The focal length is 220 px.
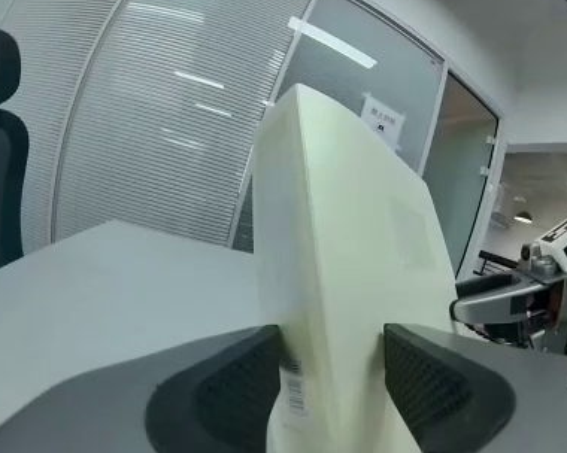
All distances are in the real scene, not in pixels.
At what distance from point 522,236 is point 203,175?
3.72 meters

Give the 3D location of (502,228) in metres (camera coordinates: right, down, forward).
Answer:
(3.084, 0.063, 2.279)

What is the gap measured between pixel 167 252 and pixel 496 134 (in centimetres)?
270.2

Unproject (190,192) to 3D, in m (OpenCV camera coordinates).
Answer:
(-0.495, -0.173, 1.183)

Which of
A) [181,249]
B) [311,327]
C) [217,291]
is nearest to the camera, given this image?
[311,327]

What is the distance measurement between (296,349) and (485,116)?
102.15 inches

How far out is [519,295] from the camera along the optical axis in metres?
0.14

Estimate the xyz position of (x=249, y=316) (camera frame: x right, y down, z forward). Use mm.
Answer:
(-69, 176, 434)

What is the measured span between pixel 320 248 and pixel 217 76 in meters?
1.32

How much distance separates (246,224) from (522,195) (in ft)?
11.71

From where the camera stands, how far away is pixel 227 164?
3.880ft

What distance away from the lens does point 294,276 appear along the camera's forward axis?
0.10 metres

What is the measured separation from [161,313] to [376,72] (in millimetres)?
1612

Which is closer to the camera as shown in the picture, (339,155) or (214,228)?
(339,155)

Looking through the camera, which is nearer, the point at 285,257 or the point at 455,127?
the point at 285,257

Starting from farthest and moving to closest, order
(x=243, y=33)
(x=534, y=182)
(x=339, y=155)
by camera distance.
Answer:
(x=534, y=182)
(x=243, y=33)
(x=339, y=155)

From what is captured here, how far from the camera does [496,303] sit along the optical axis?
0.16 meters

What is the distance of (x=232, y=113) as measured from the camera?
3.710 ft

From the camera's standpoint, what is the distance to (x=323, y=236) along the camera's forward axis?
0.10m

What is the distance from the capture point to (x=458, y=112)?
144.0 centimetres

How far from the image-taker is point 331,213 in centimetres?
10.7

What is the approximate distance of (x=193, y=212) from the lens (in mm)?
1206

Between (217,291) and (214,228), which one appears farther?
(214,228)
